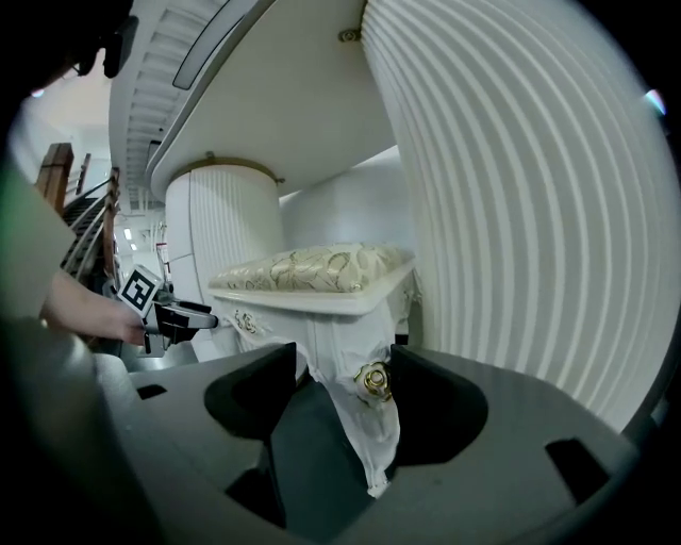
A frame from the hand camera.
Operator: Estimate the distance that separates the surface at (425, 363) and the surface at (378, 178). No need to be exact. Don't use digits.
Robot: fifty-eight centimetres
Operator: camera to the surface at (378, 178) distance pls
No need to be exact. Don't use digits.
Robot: fifty-one centimetres
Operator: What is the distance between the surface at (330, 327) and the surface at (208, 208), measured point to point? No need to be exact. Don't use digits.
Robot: forty-three centimetres
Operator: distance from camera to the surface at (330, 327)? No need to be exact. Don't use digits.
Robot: nine centimetres
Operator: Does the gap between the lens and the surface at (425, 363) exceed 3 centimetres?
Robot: yes
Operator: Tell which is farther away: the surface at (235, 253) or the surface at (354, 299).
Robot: the surface at (235, 253)
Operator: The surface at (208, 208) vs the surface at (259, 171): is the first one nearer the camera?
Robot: yes
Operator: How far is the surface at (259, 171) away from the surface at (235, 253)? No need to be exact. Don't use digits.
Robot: twenty-six centimetres
